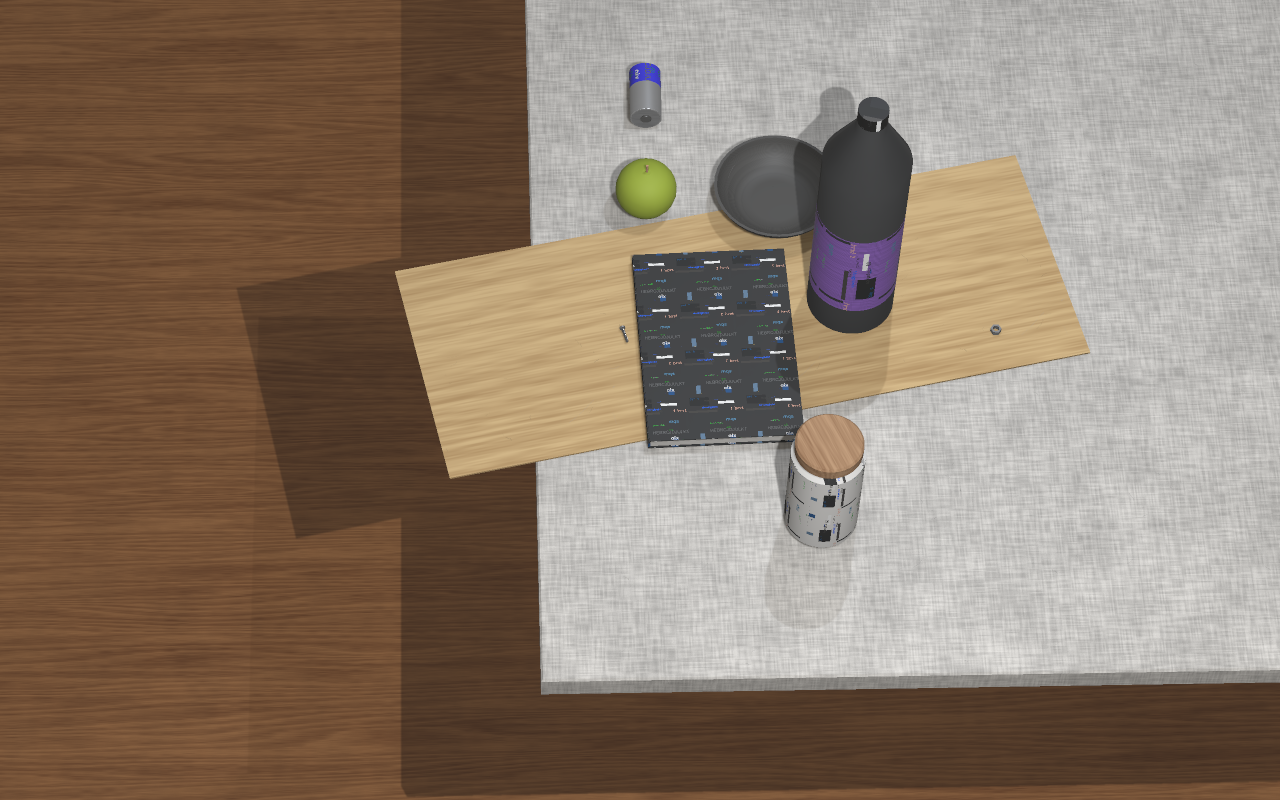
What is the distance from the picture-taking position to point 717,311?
390.5 centimetres

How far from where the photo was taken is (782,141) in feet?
13.15

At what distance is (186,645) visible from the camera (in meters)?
4.62

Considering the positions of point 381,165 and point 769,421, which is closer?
point 769,421

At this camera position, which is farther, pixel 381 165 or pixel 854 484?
pixel 381 165

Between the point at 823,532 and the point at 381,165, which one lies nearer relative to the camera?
the point at 823,532

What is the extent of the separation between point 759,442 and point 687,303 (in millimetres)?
173

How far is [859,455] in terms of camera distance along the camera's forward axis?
3.67 m

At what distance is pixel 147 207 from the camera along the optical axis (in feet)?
16.33

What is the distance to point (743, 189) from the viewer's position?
4001 millimetres

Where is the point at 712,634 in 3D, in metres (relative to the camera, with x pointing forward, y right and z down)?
(3.715, 0.069, 0.225)

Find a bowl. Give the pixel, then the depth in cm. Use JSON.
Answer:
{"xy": [770, 185], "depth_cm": 400.6}

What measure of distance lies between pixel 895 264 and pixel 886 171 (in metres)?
0.16

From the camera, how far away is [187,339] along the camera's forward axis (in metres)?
4.87

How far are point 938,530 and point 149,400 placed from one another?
4.499 feet

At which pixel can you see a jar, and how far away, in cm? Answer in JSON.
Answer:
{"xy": [825, 480], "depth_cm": 367.0}

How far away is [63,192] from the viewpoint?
4987 millimetres

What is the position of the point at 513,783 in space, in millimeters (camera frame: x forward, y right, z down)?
(4532, -148, 448)

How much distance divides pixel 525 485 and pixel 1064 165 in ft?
3.25
